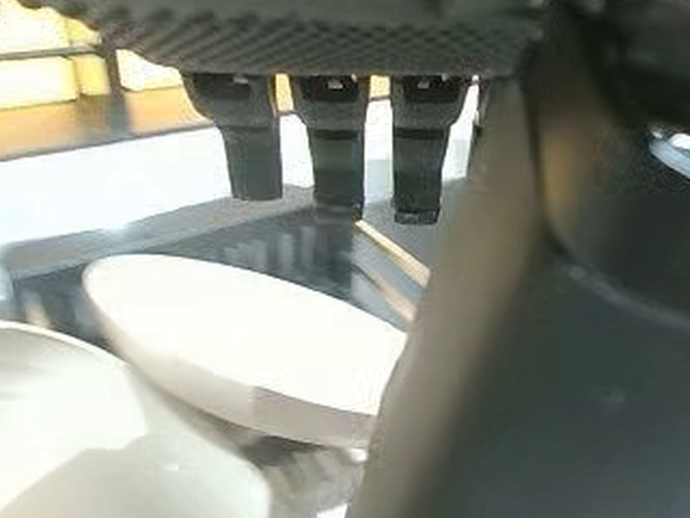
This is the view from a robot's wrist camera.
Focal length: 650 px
farther from camera: the spot at pixel [449, 337] or the spot at pixel [307, 244]?
A) the spot at pixel [449, 337]
B) the spot at pixel [307, 244]
Answer: B
I need to know: is the spot at pixel [501, 363] nearer the camera than the spot at pixel [249, 78] is?
A) Yes
B) No
Answer: A
Checking: how far is the spot at pixel [594, 22] from my camera right now?
A) 6 centimetres
B) 3 centimetres
C) 11 centimetres
D) 1 centimetre
Answer: A
Next, the distance between the spot at pixel [449, 337] and the spot at pixel [249, 78].
A) 6 centimetres
B) 9 centimetres
C) 4 centimetres
Answer: A
How far off is the spot at pixel [440, 452] from whoever took this picture?
A) 11 centimetres
B) 7 centimetres
C) 17 centimetres
D) 4 centimetres
Answer: B
Report the depth value at the spot at pixel [130, 232].
A) 12 centimetres
B) 41 centimetres
C) 22 centimetres
Answer: B
